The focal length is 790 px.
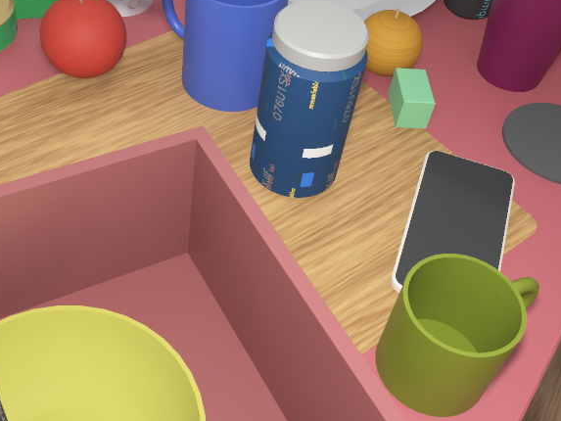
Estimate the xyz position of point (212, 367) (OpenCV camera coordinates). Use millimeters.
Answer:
(-45, 104, 524)

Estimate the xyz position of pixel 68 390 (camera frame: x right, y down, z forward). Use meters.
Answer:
(-0.134, 0.113, 0.491)

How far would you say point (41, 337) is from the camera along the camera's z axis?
1.592 feet

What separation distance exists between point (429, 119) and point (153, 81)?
0.252 m

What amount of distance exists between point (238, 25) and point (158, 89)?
0.374ft

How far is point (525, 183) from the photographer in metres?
0.685

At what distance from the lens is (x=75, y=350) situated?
492mm

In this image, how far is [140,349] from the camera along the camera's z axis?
1.594 feet

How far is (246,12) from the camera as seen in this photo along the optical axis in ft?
2.027

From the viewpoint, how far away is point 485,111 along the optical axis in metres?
0.742

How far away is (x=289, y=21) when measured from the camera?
0.550 m

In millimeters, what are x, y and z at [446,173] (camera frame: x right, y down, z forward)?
(138, -31, 667)

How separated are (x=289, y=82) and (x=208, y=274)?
0.146 metres

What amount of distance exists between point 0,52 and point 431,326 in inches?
17.76

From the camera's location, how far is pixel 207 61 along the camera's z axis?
0.659 metres

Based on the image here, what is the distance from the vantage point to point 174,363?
472mm
